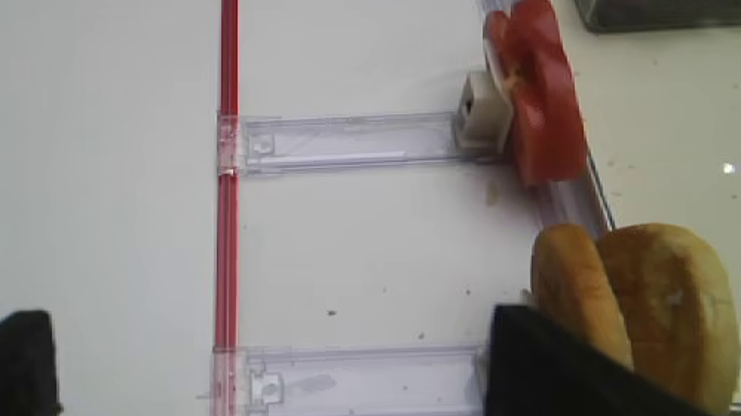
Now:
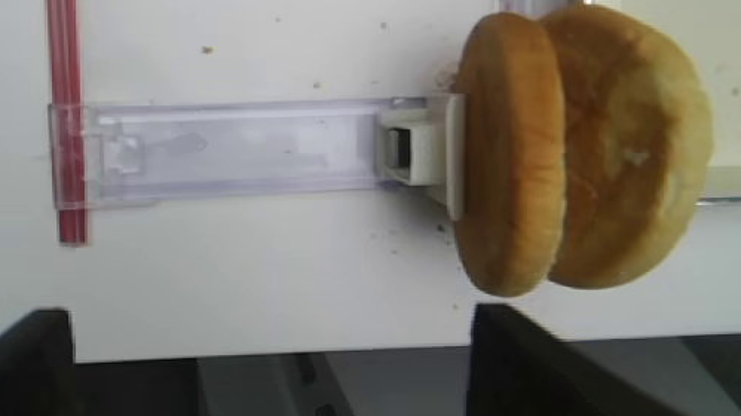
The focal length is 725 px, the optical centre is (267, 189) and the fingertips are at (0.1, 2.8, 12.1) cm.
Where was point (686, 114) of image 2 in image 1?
[693, 251]
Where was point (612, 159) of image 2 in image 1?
[662, 312]
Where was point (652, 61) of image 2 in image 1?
[659, 231]
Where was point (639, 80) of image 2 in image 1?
[656, 248]
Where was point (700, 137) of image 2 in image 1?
[711, 263]
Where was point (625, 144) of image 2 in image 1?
[665, 294]
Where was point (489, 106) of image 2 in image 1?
[551, 285]
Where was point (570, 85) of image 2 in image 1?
[614, 280]
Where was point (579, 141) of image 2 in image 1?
[637, 317]
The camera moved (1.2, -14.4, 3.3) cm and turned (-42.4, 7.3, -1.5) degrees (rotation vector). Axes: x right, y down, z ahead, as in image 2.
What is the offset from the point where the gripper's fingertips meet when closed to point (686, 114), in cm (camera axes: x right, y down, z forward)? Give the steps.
In image 1: (693, 251)
Lens distortion: small
With the camera's turn undone = (693, 251) rotated by (42.4, -7.3, 1.5) degrees = (663, -335)
Disparity in y = -335 - 114 = -449 px
Pixels from centre = -335 - 189 = -524 px
Depth = (focal length * move down - pixels from centre * move ahead) / disparity = (725 * (-14.4) - (-524) * 3.3) / (-449) = (-10440 - (-1729.2)) / (-449) = -8710.8 / (-449) = 19.4 cm
Right of the camera ≈ 11.1 cm
Down from the camera ≈ -2.0 cm
Offset = (right, down, depth) - fingertips = (11.1, -2.0, 19.4) - (0.1, 2.8, 12.1) = (11.0, -4.8, 7.3) cm
Between the fingers? no
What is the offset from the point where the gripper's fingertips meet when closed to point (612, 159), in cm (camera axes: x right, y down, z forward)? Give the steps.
In image 1: (662, 312)
Lens distortion: small
With the camera's turn undone = (662, 312) rotated by (42.4, -7.3, 1.5) degrees = (602, -256)
Disparity in y = -256 - 159 = -415 px
Pixels from centre = -256 - 189 = -445 px
Depth = (focal length * move down - pixels from centre * move ahead) / disparity = (725 * (-14.4) - (-445) * 3.3) / (-415) = (-10440 - (-1468.5)) / (-415) = -8971.5 / (-415) = 21.6 cm
Right of the camera = (x - centre x) * depth / focal length = (612 - 267) * 21.6 / 725 = 10.3 cm
Down from the camera = (y - centre y) * depth / focal length = (159 - 189) * 21.6 / 725 = -0.9 cm
Offset = (right, down, depth) - fingertips = (10.3, -0.9, 21.6) - (0.1, 2.8, 12.1) = (10.2, -3.7, 9.5) cm
Between the fingers? no
